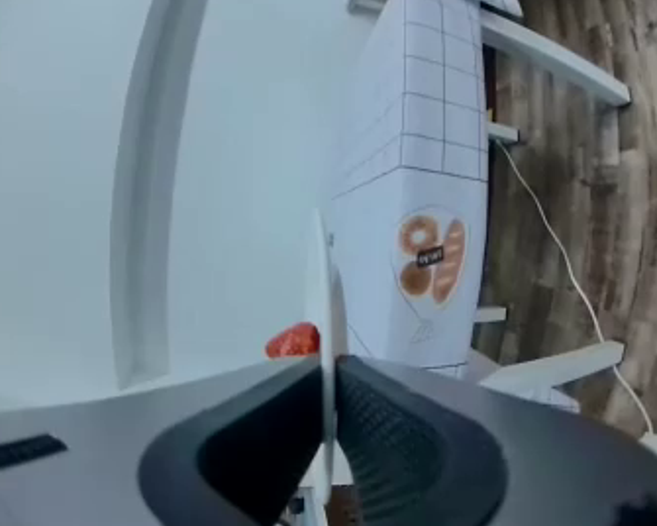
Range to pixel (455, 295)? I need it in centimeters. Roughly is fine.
40 centimeters.
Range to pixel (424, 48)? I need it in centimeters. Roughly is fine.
34 centimeters.
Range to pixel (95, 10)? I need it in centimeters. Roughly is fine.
58 centimeters.
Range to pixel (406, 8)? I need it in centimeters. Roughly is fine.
33 centimeters.
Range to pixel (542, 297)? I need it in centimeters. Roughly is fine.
88 centimeters.
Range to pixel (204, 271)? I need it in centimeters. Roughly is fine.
96 centimeters.
